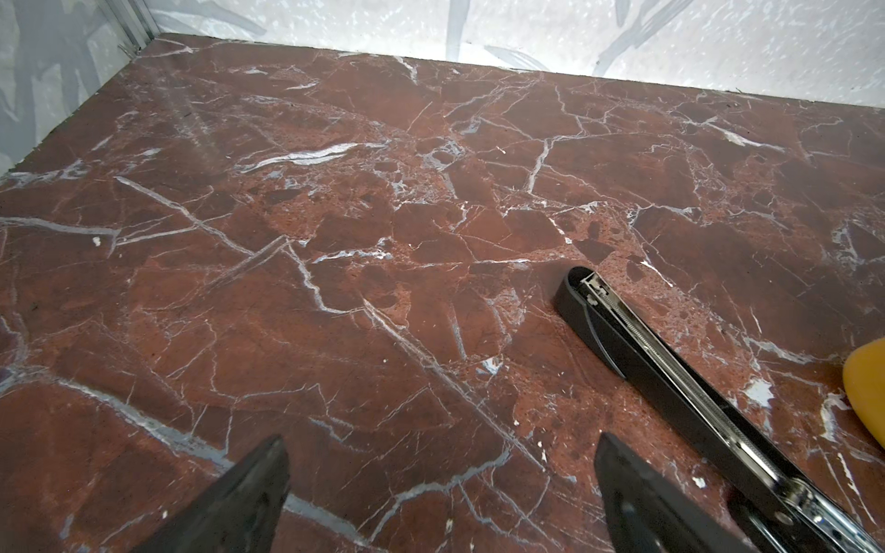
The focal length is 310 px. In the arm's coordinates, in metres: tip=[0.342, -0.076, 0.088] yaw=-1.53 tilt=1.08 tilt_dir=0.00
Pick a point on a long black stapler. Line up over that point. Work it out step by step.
Long black stapler: pixel (671, 373)
Going straight down, the gripper lands at: (426, 478)
Error right in the image ~ 0.133 m
Error up in the image ~ 0.043 m
Image right, in the arm's axes = (cos(yaw), sin(yaw)) = (cos(-1.53), sin(-1.53)) = (0.041, -0.999)
Image up, in the arm's axes = (-sin(yaw), cos(yaw)) = (0.999, 0.041)
Move = error right * image right + error up * image up = 0.133 * (0.041, -0.999) + 0.043 * (0.999, 0.041) = (0.048, -0.131) m
Goal = tip + move = (0.342, -0.076) + (0.048, -0.131) = (0.390, -0.207) m
Length of the move = sqrt(0.048**2 + (-0.131)**2) = 0.140 m
Lined up to begin with (within 0.02 m)? 0.140 >= 0.02, so no
